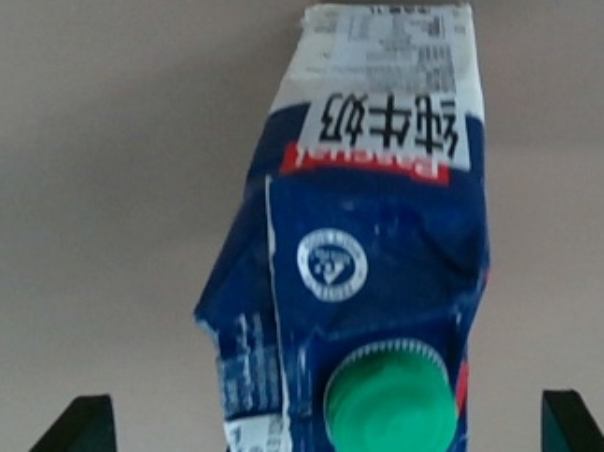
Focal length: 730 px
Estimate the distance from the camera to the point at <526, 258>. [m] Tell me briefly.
Roughly 0.392 m.
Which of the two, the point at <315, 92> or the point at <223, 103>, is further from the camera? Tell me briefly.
The point at <223, 103> is further away.
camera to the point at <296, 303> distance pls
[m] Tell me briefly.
About 0.173 m.
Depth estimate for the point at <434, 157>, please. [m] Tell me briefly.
The camera is 0.205 m from the point at <434, 157>.
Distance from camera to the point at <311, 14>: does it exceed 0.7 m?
no
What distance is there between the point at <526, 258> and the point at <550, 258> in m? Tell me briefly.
0.013 m or so.
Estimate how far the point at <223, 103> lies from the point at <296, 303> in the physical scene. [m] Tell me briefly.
Somewhere around 0.210 m.
